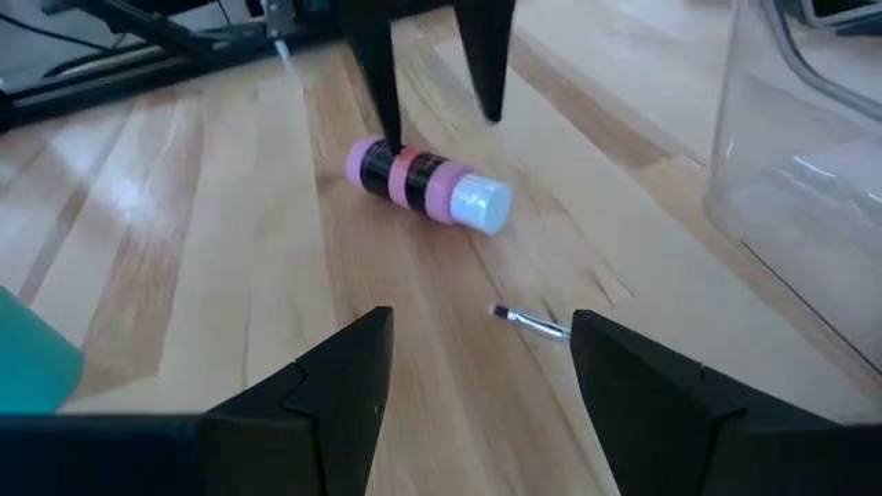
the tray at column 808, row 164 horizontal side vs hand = right
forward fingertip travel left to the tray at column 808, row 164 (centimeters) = 13.8
